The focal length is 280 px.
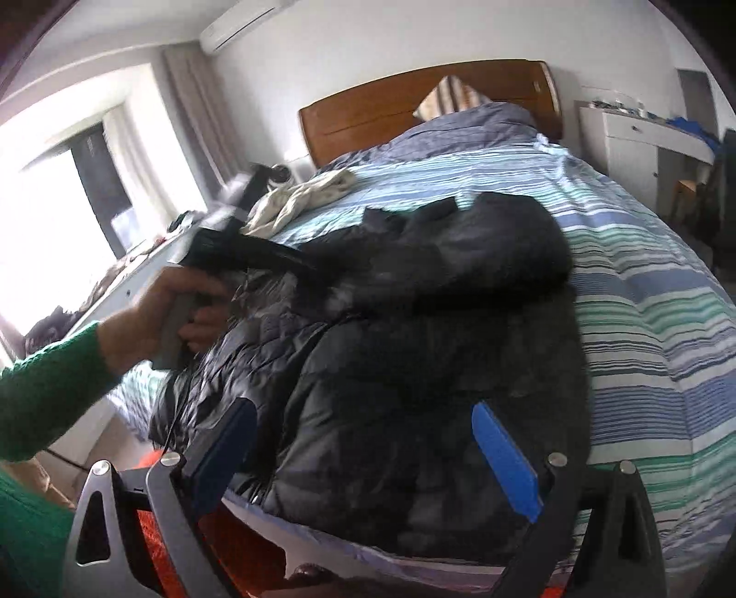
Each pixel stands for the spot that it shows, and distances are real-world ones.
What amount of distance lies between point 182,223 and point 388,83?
6.350 feet

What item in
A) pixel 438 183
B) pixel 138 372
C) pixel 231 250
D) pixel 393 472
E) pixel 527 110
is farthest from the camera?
pixel 527 110

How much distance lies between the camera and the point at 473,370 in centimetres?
21.3

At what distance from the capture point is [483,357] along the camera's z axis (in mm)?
219

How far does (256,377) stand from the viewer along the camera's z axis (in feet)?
0.899

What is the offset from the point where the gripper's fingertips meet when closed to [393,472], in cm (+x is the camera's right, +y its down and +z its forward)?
(2.1, 6.8, 4.3)

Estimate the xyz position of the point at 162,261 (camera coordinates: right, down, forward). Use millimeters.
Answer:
(-1474, -428, 1698)

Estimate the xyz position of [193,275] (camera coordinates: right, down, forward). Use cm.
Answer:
(-15.3, -4.0, 22.5)

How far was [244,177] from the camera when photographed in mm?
240

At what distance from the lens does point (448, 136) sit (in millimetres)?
1250

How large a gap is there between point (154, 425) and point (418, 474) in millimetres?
363

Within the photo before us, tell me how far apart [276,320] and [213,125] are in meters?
2.475

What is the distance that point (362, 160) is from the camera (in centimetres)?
162.5

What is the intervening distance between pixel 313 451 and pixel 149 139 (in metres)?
3.026

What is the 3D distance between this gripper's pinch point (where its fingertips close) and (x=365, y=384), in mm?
99

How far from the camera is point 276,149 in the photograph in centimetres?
206.2

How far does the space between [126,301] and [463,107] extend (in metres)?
2.487

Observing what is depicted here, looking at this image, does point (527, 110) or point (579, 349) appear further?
point (527, 110)

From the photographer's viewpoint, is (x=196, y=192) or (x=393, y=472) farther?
(x=196, y=192)

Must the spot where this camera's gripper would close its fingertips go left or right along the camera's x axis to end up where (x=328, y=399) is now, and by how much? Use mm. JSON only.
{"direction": "left", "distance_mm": 28}

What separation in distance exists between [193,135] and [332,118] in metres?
1.225

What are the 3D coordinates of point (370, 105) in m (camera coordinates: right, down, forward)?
(0.056, -1.434, 1.518)

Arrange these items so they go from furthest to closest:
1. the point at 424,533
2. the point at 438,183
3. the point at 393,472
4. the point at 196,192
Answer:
the point at 196,192 > the point at 438,183 > the point at 393,472 > the point at 424,533

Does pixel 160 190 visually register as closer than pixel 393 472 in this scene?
No

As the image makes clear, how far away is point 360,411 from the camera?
210 millimetres

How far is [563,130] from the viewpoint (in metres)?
1.153

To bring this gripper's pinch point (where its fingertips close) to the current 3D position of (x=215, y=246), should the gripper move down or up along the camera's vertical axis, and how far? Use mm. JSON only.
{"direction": "up", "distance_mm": 99}
